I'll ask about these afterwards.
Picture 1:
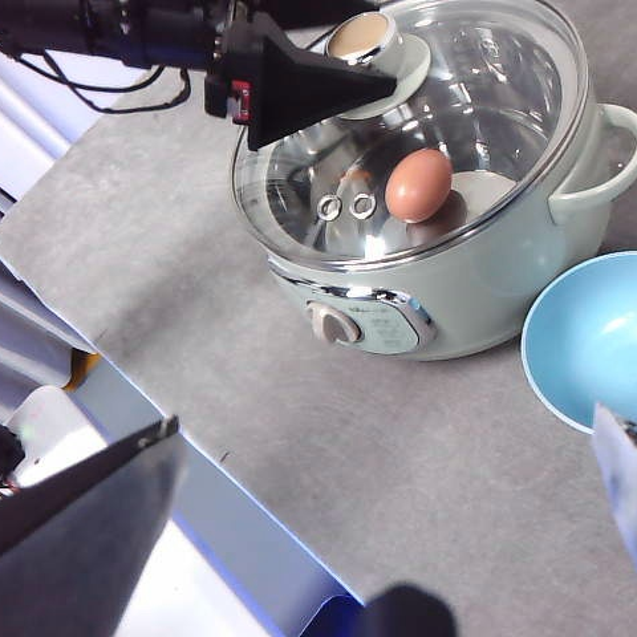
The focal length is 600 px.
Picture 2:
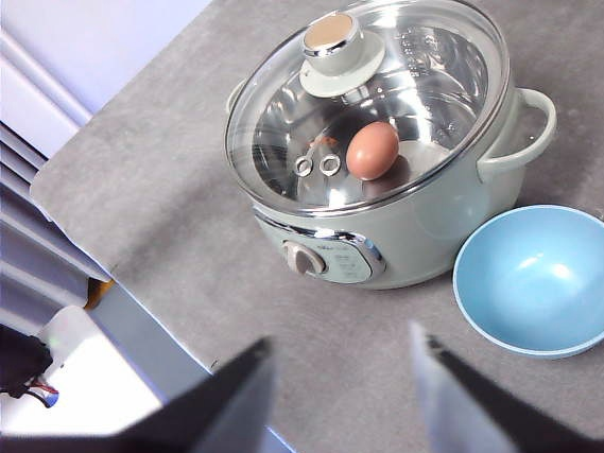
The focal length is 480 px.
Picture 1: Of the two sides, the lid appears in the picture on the right.
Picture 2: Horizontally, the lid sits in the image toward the right.
